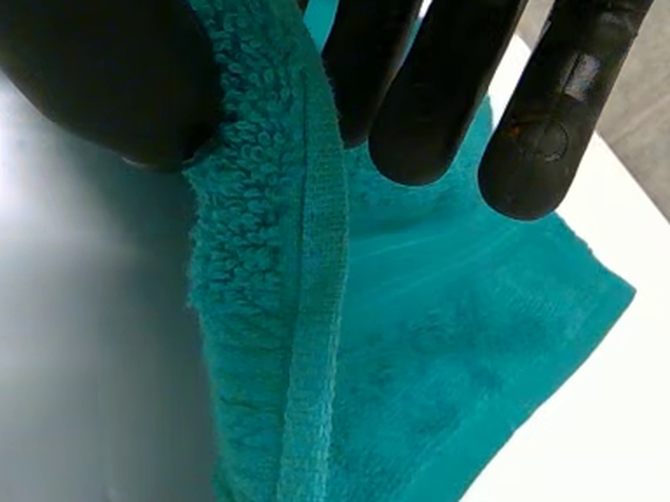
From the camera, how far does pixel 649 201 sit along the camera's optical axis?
2.173 feet

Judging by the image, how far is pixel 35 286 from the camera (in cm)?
18.1

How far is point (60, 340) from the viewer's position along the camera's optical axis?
7.00 inches

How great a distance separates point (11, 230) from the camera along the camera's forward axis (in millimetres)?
185

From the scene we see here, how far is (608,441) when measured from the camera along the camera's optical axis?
12.75 inches

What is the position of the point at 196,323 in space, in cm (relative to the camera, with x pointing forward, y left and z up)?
(20.7, 4.2, -2.1)

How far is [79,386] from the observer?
0.573ft

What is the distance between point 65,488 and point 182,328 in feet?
0.18

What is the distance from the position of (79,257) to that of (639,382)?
1.027 ft

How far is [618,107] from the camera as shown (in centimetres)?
68.0

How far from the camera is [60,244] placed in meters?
0.19

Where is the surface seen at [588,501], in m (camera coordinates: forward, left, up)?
(0.287, -0.102, -0.101)

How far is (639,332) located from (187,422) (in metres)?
0.33

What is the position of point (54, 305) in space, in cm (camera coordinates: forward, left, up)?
(18.2, 7.4, -1.4)

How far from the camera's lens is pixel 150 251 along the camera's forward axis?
0.691ft

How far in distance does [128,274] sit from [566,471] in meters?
0.20
